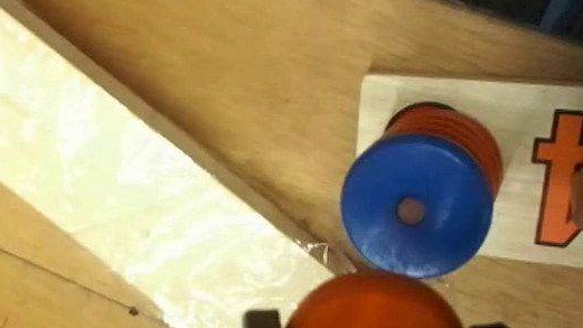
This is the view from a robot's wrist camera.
viewer distance to the spot at 187,29:
28.0 centimeters.
camera range to the blue flat round disc at 416,171:
20.5 centimeters.
distance camera to the spot at 342,162:
27.5 centimeters.
the spot at 227,202 depth:
26.6 centimeters.
the spot at 523,169 vs the spot at 34,279 nearer:
The spot at 523,169.
